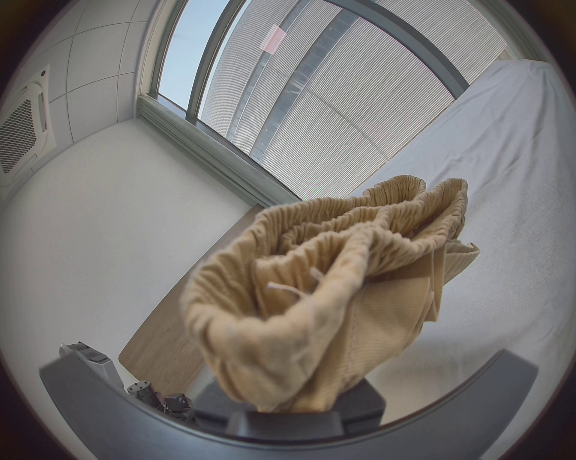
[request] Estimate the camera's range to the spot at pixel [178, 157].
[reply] I'd estimate 50.4 in.
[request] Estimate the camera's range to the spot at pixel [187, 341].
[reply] I'd estimate 24.4 in.
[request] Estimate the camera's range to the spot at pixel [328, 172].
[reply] I'd estimate 43.2 in.
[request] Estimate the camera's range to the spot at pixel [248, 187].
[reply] I'd estimate 50.3 in.
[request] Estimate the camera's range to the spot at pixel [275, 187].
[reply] I'd estimate 48.2 in.
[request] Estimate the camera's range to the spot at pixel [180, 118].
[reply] I'd estimate 43.2 in.
